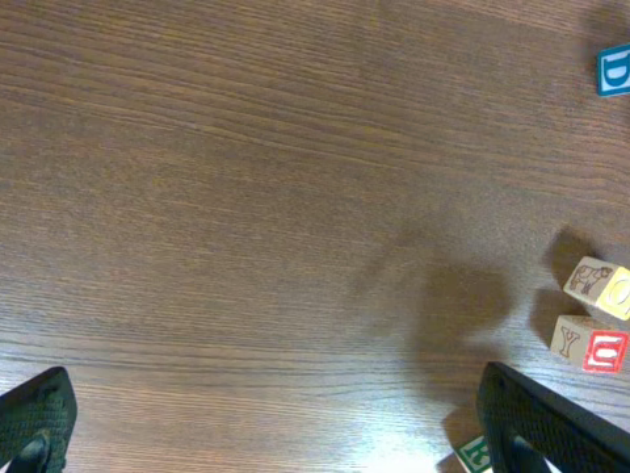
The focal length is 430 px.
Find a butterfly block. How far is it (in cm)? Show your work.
Location: (603, 284)
Edges: (597, 306), (617, 266)
Size in the image = √((617 − 597)² + (306 − 266)²) = 45 px
Real size ≈ 3.0 cm
Depth = focal length × real size / size in the image = 430 × 3.0 / 45 = 28.7 cm
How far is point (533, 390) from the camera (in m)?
0.077
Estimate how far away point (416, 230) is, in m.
0.296
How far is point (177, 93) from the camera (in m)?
0.262
